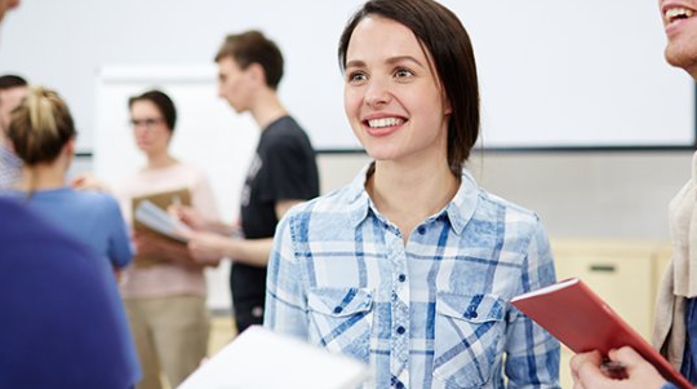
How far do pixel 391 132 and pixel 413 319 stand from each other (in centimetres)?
39

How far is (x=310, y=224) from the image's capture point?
143 cm

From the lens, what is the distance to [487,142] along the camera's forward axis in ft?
12.1

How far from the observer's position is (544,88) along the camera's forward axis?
3.61 meters

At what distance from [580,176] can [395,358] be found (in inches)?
107

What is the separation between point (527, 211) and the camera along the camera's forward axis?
142 centimetres

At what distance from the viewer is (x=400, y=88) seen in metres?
1.40

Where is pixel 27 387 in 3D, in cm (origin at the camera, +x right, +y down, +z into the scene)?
(-22, 13, 47)

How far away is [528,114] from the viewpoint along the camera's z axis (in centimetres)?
366

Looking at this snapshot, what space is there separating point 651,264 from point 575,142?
2.67ft

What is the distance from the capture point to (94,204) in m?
2.64

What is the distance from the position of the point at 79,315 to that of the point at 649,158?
3.60 meters

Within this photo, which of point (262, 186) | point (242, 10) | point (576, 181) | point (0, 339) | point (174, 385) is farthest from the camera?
point (242, 10)

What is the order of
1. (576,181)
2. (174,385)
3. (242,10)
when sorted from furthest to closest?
(242,10)
(576,181)
(174,385)

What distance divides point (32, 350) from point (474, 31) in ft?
11.6

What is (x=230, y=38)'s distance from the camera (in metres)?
2.96

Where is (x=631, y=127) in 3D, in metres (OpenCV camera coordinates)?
(1.52, -0.36, 3.45)

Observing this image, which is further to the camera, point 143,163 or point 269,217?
point 143,163

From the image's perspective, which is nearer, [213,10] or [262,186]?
[262,186]

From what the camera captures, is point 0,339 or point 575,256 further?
point 575,256

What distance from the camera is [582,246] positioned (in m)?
3.27

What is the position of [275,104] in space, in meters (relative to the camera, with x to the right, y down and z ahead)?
(-0.30, -0.38, 2.83)

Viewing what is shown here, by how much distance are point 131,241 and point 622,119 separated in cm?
254
